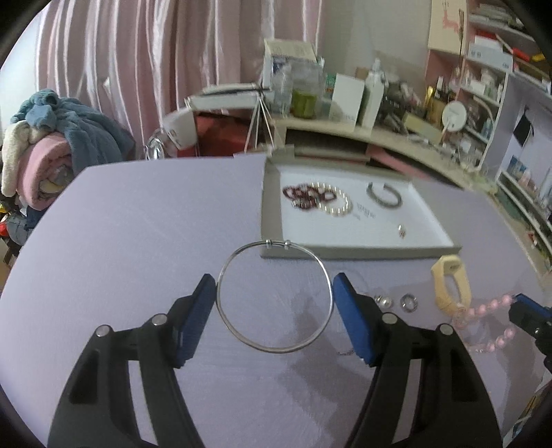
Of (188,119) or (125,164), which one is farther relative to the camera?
(188,119)

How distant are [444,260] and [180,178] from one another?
1.338 ft

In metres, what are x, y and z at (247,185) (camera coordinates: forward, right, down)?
(0.321, -0.043, -0.061)

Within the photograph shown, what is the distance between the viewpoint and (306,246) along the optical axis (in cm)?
21.2

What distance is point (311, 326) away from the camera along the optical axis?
17.4 cm

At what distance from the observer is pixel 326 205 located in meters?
0.296

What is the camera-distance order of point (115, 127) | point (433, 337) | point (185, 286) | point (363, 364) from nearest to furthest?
point (433, 337), point (363, 364), point (185, 286), point (115, 127)

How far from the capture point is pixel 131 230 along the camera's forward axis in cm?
23.5

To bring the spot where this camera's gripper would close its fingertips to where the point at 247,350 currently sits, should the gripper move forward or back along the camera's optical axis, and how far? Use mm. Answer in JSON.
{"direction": "forward", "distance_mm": 23}

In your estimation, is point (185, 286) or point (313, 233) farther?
point (313, 233)

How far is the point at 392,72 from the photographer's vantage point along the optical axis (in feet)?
2.487

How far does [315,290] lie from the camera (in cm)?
20.1

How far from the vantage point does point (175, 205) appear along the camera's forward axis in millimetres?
277

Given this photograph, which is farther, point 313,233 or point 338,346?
point 313,233

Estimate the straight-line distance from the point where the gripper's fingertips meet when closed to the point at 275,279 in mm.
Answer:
80

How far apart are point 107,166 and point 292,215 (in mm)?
425

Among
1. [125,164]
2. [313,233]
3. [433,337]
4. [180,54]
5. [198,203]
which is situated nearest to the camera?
[433,337]

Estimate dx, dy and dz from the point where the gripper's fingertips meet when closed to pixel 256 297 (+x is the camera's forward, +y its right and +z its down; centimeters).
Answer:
(6.1, -1.7, 3.3)

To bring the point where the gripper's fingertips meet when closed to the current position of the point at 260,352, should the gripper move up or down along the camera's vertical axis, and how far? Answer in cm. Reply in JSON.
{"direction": "down", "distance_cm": 7.0}

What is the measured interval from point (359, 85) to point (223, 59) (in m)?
0.570

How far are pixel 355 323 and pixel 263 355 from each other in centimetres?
10.5

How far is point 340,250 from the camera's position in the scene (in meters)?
0.215

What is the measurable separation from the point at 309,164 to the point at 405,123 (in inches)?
30.78

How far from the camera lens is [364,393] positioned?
125 millimetres

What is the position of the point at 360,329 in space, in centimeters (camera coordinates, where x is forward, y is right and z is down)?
(7.6, 3.5, 4.4)

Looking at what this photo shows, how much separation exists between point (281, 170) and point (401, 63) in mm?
1084

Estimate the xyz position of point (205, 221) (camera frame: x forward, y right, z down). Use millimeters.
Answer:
(258, -88, -5)
